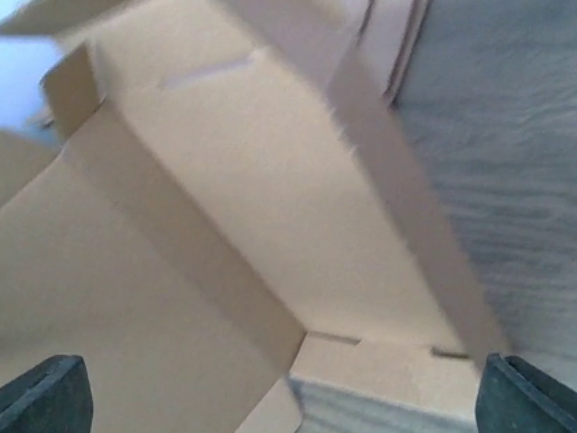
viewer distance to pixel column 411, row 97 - 15.2 inches.
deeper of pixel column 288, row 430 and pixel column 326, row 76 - Pixel column 288, row 430.
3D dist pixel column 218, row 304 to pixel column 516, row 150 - 7.8 inches.
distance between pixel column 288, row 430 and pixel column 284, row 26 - 10.0 inches.
